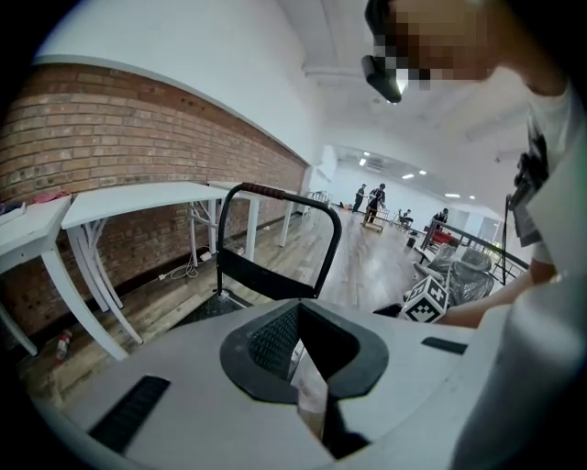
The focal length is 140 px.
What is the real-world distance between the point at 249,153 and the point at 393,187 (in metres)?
4.70

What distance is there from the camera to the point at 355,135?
2.82 metres

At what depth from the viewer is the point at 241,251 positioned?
147.9cm

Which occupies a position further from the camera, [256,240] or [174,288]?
[256,240]

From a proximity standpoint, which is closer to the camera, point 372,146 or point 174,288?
point 174,288

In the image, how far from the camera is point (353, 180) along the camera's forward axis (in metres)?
4.58

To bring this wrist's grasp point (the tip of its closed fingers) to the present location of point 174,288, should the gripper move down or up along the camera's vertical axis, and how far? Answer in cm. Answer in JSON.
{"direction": "down", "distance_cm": 37.0}

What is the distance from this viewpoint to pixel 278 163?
7.003ft

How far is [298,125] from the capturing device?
196.0cm

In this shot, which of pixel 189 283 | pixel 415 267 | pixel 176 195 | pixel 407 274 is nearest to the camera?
pixel 176 195

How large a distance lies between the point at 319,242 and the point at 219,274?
1.84 m

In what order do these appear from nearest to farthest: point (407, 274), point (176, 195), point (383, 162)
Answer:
point (176, 195) < point (407, 274) < point (383, 162)

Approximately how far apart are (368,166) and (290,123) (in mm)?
3668

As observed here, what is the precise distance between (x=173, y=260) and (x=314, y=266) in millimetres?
1438

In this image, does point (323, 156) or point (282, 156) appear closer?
point (282, 156)

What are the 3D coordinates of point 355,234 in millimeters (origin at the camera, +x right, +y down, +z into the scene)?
(1469, 27, 3275)

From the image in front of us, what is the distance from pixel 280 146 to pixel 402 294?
2685 mm

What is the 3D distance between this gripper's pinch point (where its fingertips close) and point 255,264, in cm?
47.2

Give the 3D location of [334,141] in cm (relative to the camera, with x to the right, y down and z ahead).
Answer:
(95.7, -229.6, 303.7)

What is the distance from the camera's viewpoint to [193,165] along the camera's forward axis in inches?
35.45

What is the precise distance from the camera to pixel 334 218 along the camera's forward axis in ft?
1.47

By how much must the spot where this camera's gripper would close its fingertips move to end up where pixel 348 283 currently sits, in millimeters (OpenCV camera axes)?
(574, 494, 1311)

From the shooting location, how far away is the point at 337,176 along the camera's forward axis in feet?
15.60

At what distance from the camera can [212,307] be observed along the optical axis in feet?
2.10

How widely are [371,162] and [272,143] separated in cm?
395.4

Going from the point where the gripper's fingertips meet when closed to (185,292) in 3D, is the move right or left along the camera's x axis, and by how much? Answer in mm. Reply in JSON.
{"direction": "left", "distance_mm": 835}

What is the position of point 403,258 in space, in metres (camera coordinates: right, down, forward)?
(2.216, 0.518, 2.433)
